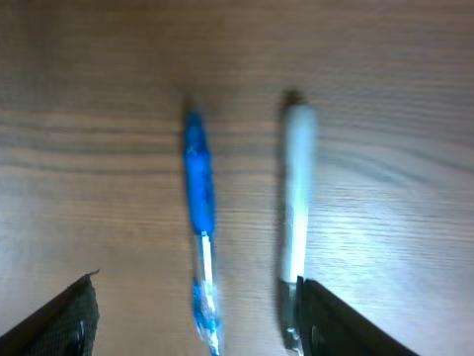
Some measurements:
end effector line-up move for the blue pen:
right 0.000 m / up 0.005 m
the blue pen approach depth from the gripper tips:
0.056 m
